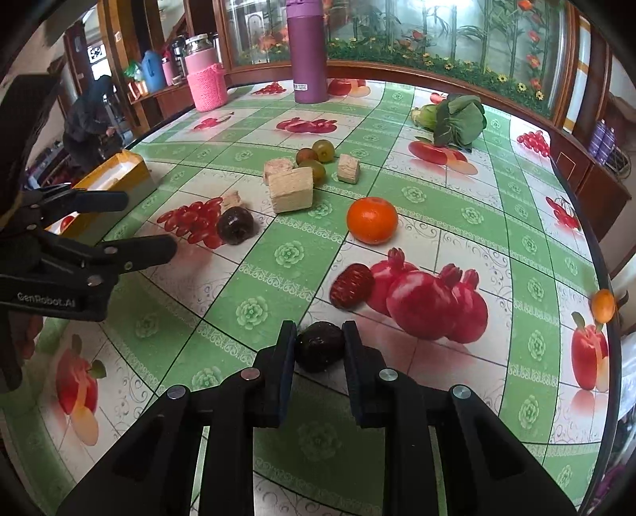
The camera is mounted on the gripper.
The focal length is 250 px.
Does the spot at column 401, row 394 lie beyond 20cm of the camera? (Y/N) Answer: N
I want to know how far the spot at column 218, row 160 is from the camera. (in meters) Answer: 0.259m
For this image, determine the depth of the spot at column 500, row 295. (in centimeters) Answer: 13.7cm
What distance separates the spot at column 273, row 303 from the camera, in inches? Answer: 5.8in
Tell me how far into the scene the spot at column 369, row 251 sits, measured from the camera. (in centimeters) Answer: 16.6cm
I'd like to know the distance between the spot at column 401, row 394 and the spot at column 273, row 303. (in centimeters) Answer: 9.8cm
